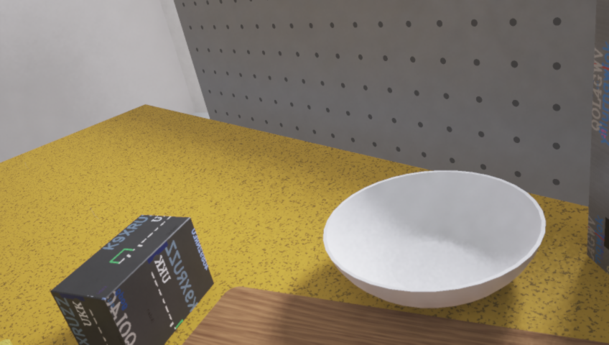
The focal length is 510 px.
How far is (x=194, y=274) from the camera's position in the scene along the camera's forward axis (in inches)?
20.27

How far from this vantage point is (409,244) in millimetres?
526

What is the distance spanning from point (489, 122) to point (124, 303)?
0.58 m

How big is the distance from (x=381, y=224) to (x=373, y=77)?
0.43 m

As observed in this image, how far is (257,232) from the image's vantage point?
62.1 cm

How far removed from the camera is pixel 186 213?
0.70m

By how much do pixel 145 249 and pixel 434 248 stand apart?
0.920ft

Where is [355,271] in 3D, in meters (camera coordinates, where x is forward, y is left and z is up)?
(0.479, -0.048, -0.093)

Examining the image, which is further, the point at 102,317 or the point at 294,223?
the point at 294,223

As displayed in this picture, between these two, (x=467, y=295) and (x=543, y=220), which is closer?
(x=467, y=295)

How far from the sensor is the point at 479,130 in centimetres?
79.2

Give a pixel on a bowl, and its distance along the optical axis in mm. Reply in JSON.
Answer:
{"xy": [434, 237], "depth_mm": 527}

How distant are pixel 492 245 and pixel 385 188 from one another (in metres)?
0.12

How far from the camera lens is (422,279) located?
474mm

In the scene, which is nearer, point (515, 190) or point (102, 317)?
point (102, 317)

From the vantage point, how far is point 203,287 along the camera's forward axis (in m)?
0.53

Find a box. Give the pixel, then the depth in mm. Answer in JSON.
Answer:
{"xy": [136, 284], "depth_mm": 443}

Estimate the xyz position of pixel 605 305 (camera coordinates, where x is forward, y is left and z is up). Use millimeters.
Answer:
(408, -240, -107)

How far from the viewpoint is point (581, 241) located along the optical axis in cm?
48.3
